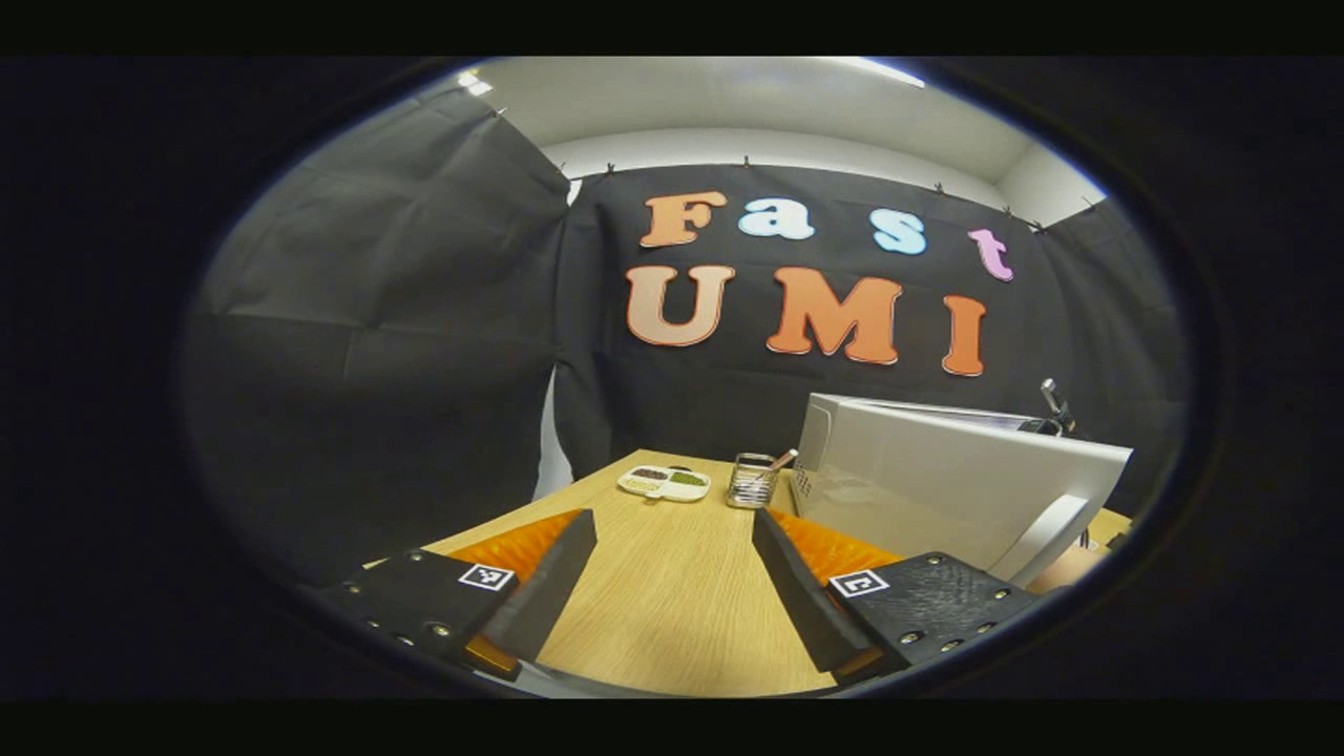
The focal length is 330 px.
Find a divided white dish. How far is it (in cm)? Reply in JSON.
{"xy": [664, 482], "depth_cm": 62.4}
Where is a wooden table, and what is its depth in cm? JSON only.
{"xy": [660, 600], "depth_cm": 27.0}
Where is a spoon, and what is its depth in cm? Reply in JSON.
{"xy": [785, 460], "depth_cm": 48.2}
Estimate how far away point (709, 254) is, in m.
0.924
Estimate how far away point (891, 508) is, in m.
0.283
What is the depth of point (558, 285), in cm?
108.4
